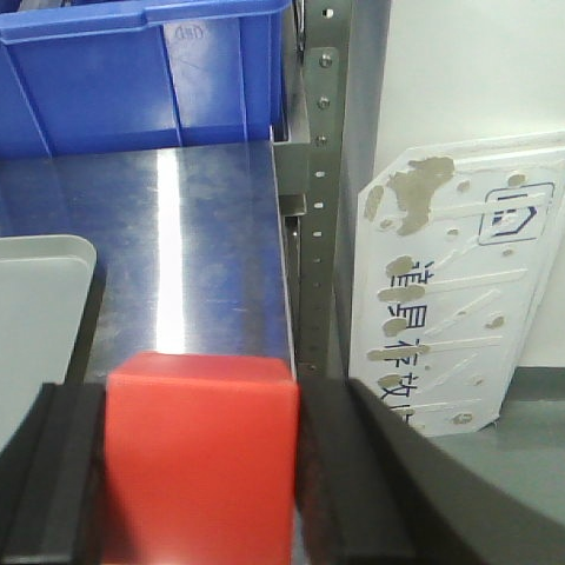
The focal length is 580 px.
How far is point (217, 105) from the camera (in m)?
0.557
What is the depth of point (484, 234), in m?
0.894
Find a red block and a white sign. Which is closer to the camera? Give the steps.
Red block: pixel (201, 452), depth ≈ 10.0 cm
White sign: pixel (446, 284), depth ≈ 95.5 cm
Depths: 10.0 < 95.5
Closer to the camera: red block
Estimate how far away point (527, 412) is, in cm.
123.7
